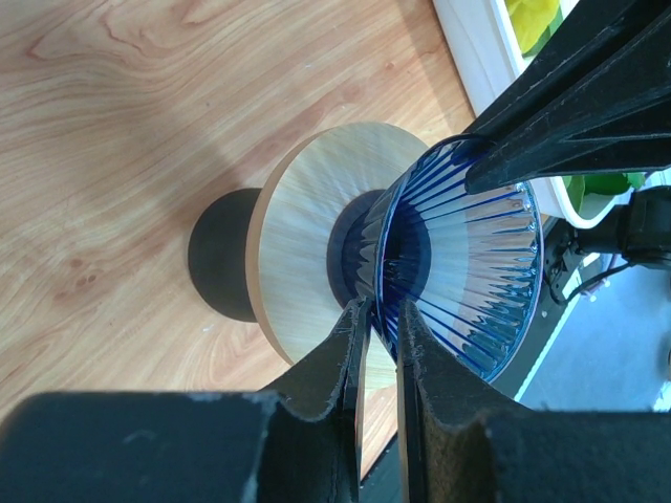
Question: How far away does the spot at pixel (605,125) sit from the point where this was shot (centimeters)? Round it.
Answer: 14 cm

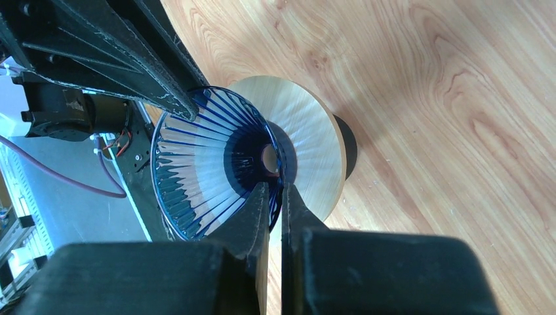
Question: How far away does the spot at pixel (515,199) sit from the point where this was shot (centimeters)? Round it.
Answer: 24 cm

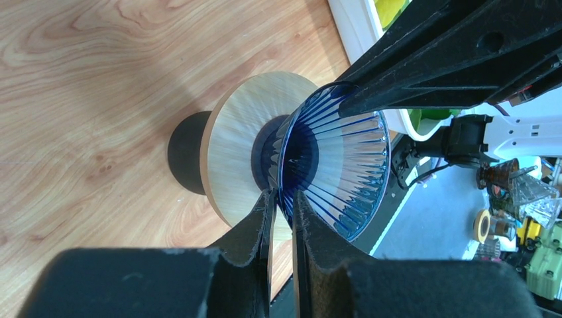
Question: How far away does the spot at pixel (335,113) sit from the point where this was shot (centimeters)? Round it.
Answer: 18 cm

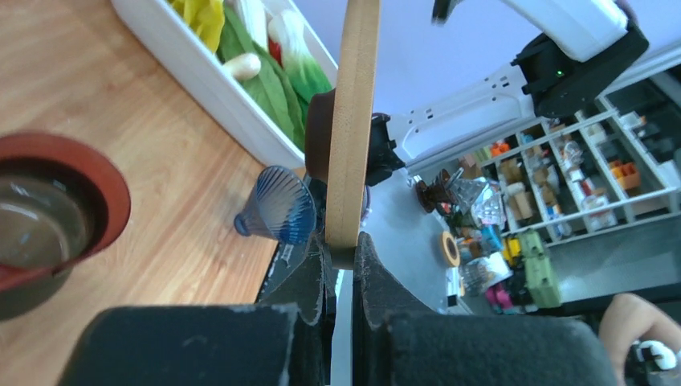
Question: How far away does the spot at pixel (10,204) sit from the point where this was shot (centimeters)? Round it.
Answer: 25 cm

